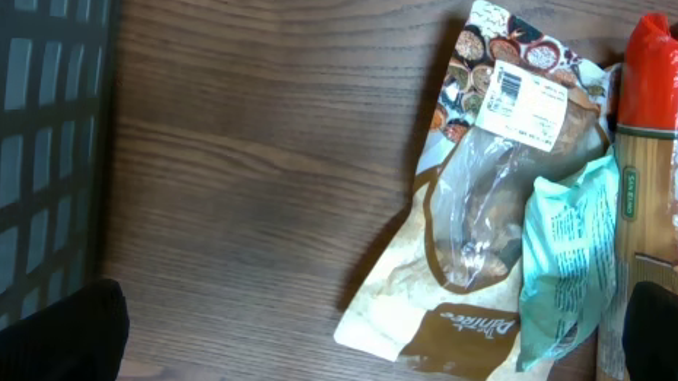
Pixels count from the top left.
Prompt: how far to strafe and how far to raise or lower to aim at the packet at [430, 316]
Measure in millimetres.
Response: right by 38 and down by 155

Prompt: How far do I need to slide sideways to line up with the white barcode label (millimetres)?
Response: right by 89

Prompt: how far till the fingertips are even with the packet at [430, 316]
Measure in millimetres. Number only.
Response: 145

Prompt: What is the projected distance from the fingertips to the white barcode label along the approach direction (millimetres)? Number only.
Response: 184

